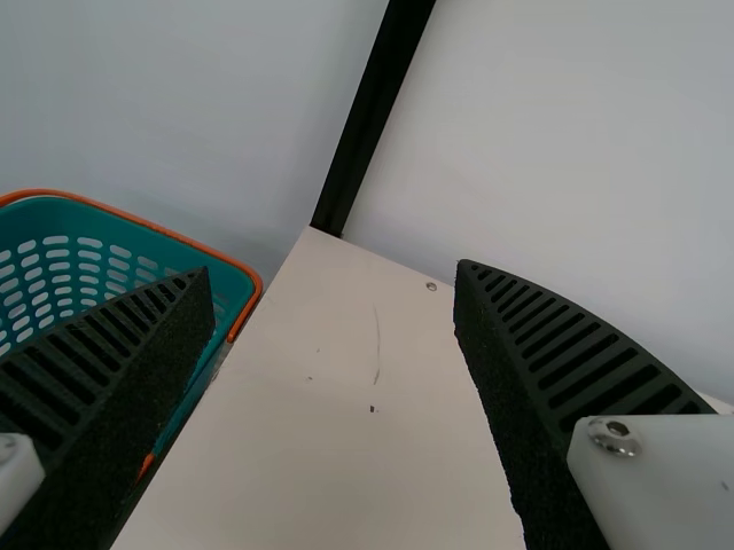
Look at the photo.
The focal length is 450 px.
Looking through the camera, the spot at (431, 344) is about 46.3 centimetres away.
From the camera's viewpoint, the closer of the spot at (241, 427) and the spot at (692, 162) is the spot at (241, 427).
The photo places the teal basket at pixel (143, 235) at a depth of 49.4 centimetres.
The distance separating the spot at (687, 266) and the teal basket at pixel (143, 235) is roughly 64.7 centimetres.
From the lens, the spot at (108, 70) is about 53.1 centimetres away.
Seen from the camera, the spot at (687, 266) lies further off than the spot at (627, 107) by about 8.8 centimetres.
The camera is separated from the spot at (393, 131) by 51.3 centimetres.
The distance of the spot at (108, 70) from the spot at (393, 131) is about 35.0 centimetres.
